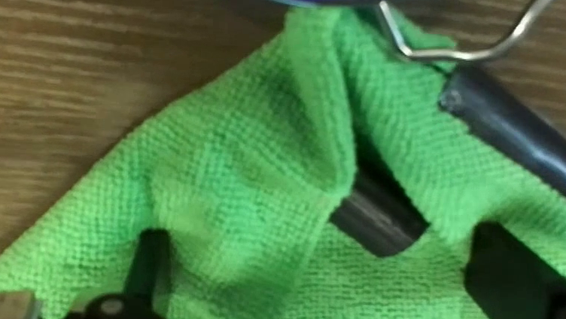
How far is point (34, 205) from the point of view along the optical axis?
6.16 inches

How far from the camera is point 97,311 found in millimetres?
106

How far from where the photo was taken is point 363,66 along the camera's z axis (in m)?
0.136

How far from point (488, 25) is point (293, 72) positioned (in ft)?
0.176

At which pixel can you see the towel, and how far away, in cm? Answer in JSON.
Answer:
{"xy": [225, 162], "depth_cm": 13.9}

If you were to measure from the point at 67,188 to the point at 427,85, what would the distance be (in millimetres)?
102

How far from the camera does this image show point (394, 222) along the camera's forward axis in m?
0.147

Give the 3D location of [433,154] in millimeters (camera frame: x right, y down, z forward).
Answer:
(37, -1, 143)

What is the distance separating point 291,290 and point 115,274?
0.159 feet

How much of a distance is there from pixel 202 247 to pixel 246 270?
14mm

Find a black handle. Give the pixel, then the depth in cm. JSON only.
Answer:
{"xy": [522, 140], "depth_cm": 14.1}

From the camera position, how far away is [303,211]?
14.4cm

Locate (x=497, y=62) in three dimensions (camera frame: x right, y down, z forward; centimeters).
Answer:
(5.6, -2.5, 15.3)

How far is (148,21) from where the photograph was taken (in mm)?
141

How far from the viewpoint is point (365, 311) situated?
160 millimetres

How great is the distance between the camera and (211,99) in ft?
0.456
